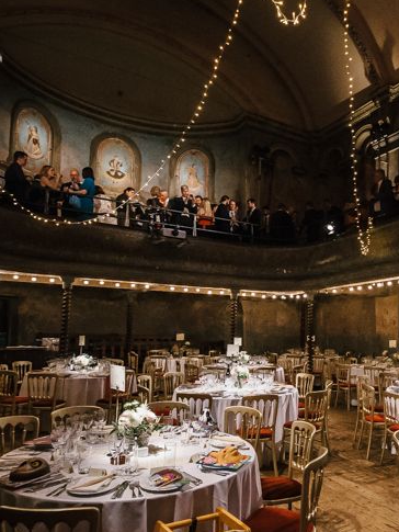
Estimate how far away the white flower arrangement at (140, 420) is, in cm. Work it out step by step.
Endpoints: (116, 420), (158, 420)
True size ≈ 30.6 cm
Apparent size = 158 - 116 = 42 px
Focal length ≈ 410 px
Depth = focal length · true size / apparent size = 410 · 30.6 / 42 = 298.7 cm
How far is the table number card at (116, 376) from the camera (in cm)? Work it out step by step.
Endpoints: (117, 364), (116, 392)
True size ≈ 30.1 cm
Apparent size = √((117 - 116)² + (392 - 364)²) = 28 px
Depth = focal length · true size / apparent size = 410 · 30.1 / 28 = 440.8 cm
